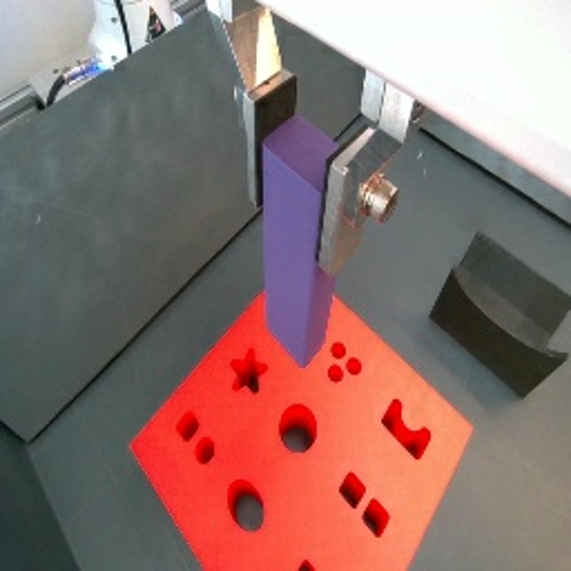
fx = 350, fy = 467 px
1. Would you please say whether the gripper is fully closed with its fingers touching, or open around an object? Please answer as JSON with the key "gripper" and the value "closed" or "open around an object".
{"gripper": "open around an object"}
2. Tell me how far it is between pixel (x=277, y=511) and the red block @ (x=302, y=480). Reply in plain English.
Roughly 29 mm in a straight line.
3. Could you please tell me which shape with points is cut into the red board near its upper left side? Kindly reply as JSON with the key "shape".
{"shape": "star"}
4. Judging by depth only, is the red block @ (x=302, y=480) nearer to the viewer than pixel (x=81, y=293)? (Y/N)
Y
5. I'm wondering how far pixel (x=81, y=293) is from pixel (x=253, y=47). Reply in plain English.
I get 348 mm.
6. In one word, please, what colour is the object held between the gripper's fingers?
Purple
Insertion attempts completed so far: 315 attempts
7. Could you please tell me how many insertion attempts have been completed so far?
So far, 315 insertion attempts have been completed.
8. Give me the depth of pixel (x=23, y=509). Reply in plain English.
Somewhere near 316 mm.
